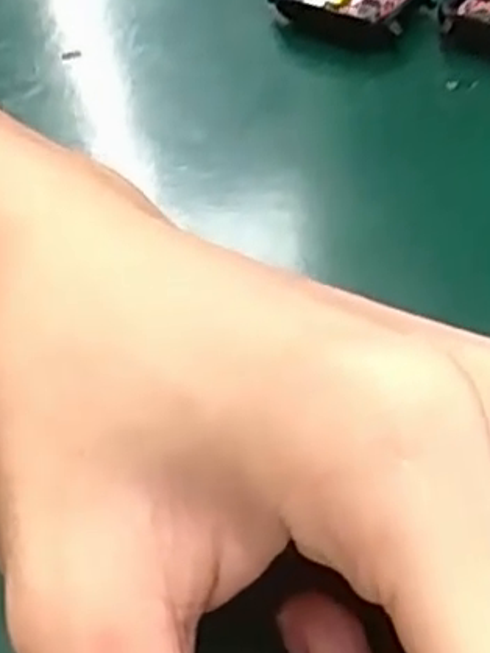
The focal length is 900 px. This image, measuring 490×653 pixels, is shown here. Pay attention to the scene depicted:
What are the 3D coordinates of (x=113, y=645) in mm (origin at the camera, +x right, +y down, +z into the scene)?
(-18, 43, 119)

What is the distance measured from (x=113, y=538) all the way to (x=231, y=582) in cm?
1.8

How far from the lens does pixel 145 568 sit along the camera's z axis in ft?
0.403

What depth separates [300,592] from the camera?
150 millimetres

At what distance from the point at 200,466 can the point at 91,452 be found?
0.018 m

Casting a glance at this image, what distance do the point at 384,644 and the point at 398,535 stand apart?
0.052 m

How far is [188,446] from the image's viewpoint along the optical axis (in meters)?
0.123

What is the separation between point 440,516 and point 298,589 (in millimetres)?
54

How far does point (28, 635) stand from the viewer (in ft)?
0.398

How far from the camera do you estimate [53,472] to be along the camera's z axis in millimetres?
130

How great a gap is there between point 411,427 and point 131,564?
0.148 ft

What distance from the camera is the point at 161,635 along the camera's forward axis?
120 mm

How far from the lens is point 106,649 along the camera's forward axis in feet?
0.388

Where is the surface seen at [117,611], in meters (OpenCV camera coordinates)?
(-0.018, 0.039, 0.120)

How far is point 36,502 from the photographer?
0.130m

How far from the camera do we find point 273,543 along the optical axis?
120 mm

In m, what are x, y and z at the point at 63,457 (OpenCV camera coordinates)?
(-0.026, 0.019, 0.131)

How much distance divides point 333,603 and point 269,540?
0.036 m
